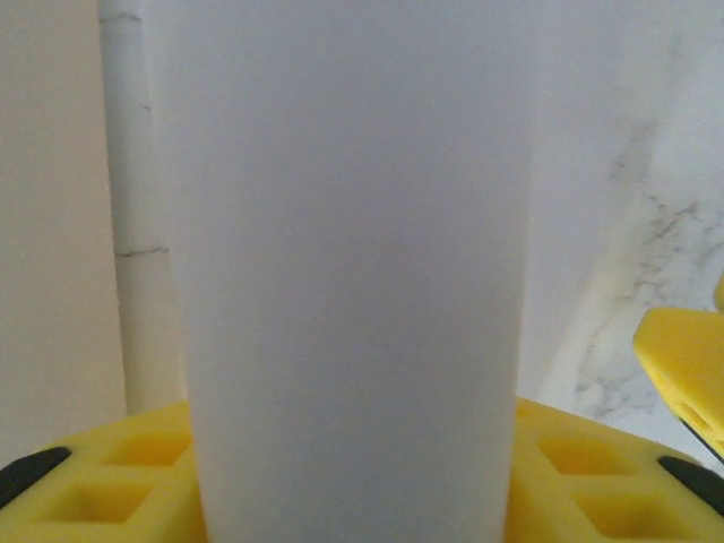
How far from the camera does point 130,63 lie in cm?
7.6

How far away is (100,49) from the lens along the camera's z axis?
7.4cm

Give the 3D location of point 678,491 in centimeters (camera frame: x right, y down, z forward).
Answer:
(4.0, 2.8, 5.6)

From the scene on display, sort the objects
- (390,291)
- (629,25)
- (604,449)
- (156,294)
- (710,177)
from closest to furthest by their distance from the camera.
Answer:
(390,291)
(604,449)
(156,294)
(629,25)
(710,177)

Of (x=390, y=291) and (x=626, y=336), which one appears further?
(x=626, y=336)

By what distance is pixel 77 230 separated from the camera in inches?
3.05

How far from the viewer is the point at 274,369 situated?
4.7cm

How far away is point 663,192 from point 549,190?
6.6 centimetres

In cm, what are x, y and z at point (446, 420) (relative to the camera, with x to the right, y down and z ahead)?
(1.0, 1.7, 5.0)

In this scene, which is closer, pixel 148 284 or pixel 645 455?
pixel 645 455

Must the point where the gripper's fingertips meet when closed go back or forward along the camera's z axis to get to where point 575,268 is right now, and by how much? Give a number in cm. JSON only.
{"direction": "forward", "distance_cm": 5.5}

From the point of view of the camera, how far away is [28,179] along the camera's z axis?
0.073 m

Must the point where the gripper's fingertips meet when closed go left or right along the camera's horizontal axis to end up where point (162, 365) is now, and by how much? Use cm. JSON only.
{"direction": "left", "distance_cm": 4.1}

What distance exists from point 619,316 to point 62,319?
0.179 m

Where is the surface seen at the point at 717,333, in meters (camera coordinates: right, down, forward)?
(0.104, 0.019, 0.128)

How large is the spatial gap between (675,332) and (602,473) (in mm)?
90

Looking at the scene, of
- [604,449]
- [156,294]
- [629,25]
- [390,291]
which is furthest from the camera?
[629,25]

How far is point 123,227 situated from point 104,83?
25 millimetres

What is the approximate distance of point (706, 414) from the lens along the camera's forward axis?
0.406 ft

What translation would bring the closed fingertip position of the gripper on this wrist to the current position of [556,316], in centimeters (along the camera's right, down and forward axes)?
(6.6, -1.4, 5.5)

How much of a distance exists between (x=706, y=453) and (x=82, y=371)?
286 mm

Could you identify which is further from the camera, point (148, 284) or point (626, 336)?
point (626, 336)

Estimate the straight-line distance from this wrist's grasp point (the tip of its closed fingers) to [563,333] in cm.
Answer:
9.2

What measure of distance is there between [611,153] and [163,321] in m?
0.145

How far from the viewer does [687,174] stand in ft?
0.565

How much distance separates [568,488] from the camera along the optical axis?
0.057 metres

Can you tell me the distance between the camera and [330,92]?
4.2cm
